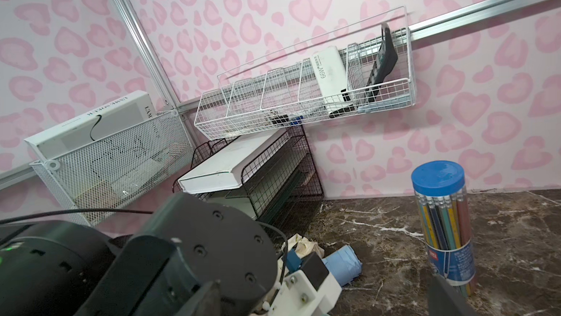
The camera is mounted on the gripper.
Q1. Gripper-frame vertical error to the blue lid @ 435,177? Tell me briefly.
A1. Go 8.8 cm down.

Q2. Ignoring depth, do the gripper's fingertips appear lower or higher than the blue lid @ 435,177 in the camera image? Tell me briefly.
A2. The gripper's fingertips are lower in the camera image.

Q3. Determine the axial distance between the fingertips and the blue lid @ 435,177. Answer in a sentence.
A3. The along-axis distance from the fingertips to the blue lid @ 435,177 works out to 23.1 cm.

